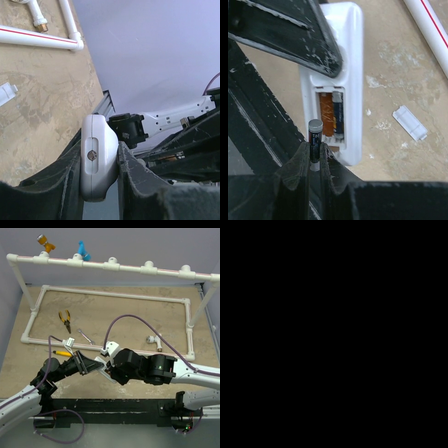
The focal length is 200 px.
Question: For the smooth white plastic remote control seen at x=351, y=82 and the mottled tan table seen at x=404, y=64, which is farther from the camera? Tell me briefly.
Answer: Probably the mottled tan table.

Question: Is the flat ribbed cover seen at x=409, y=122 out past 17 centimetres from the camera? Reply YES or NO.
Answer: YES

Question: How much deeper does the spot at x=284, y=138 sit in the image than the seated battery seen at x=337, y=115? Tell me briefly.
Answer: Close to 17 centimetres.

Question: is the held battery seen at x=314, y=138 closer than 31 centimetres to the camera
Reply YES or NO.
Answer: YES

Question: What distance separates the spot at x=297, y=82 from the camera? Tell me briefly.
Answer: 32 centimetres or so.

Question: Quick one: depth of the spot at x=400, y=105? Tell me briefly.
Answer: The spot at x=400, y=105 sits about 32 centimetres away.

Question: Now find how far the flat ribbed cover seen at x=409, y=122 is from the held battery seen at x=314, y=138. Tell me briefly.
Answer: About 23 centimetres.

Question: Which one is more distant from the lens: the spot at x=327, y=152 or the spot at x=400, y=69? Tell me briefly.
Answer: The spot at x=400, y=69 sits farther back.

